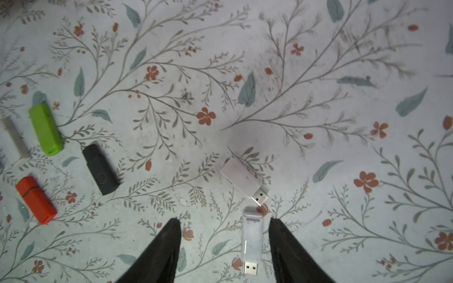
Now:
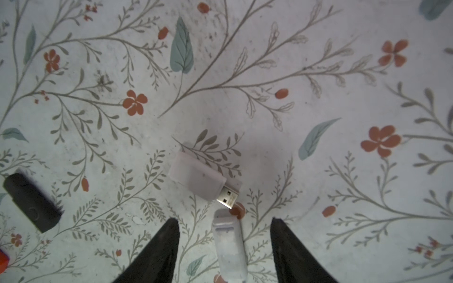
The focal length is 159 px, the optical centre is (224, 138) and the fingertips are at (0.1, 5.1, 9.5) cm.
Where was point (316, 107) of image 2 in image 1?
[329, 150]
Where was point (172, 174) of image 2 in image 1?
[224, 171]
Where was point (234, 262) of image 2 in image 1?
[255, 247]
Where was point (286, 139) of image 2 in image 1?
[306, 166]
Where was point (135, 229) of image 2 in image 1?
[178, 208]
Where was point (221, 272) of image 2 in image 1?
[241, 254]
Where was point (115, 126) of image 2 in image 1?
[187, 128]
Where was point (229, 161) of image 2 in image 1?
[264, 172]
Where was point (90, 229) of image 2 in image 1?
[141, 201]
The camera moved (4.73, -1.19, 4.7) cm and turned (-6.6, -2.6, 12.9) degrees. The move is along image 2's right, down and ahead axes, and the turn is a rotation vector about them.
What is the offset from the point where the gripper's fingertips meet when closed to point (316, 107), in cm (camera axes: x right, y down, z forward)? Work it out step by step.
Same point in image 1: (329, 150)
Lens distortion: small
With the camera's turn undone = (329, 150) rotated by (6.6, 2.6, -12.9) degrees = (338, 106)
Disparity in x = 338 - 316 = 22 px
Pixels from centre = 338 - 224 = 114 px
Depth = (focal length · move right - pixels from centre · move ahead) / disparity = (159 · 4.73 - 114 · 4.7) / 22 = (752.07 - 535.8) / 22 = 216.27 / 22 = 9.8 cm
Right of the camera = (x - centre x) · depth / focal length = (316 - 224) · 9.8 / 159 = 5.7 cm
Down from the camera = (y - centre y) · depth / focal length = (107 - 138) · 9.8 / 159 = -1.9 cm
Offset = (right, down, depth) - fingertips = (5.7, -1.9, 9.8) - (0.1, 5.1, 9.5) = (5.6, -7.0, 0.3) cm
Would the fingertips close on that exact spot? no
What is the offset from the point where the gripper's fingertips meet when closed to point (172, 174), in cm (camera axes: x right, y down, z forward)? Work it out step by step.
Same point in image 1: (224, 171)
Lens distortion: small
With the camera's turn undone = (224, 171) rotated by (6.6, 2.6, -12.9) degrees = (236, 151)
Disparity in x = 236 - 172 = 64 px
Pixels from centre = 236 - 224 = 12 px
Depth = (focal length · move right - pixels from centre · move ahead) / disparity = (159 · 4.73 - 12 · 4.7) / 64 = (752.07 - 56.4) / 64 = 695.67 / 64 = 10.9 cm
Right of the camera ≈ -3.6 cm
Down from the camera ≈ 2.3 cm
Offset = (right, down, depth) - fingertips = (-3.6, 2.3, 10.9) - (0.1, 5.1, 9.5) = (-3.7, -2.8, 1.4) cm
Would the fingertips close on that exact spot? no
